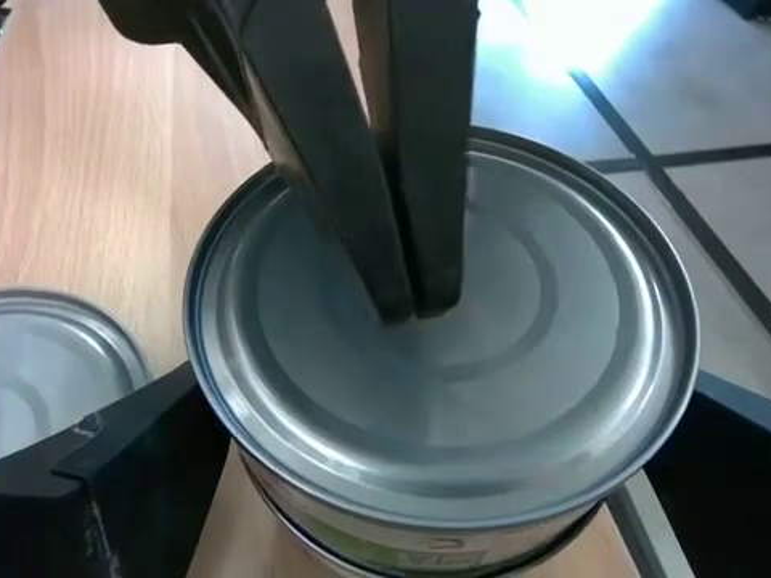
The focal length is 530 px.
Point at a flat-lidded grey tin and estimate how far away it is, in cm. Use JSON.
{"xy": [440, 432], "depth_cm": 7.4}
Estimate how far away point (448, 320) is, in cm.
8.5
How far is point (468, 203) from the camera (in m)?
0.10
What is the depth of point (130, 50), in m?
0.27
